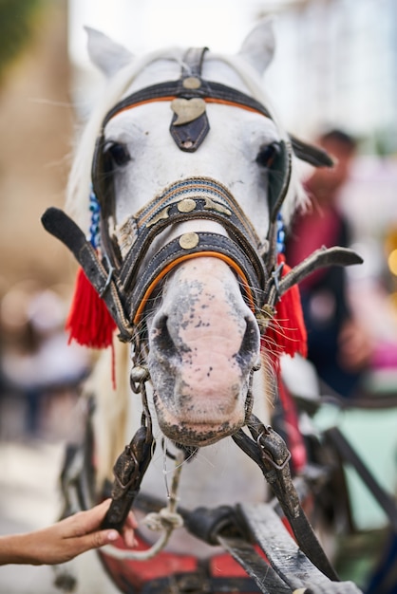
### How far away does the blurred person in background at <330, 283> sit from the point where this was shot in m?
around 3.13 metres

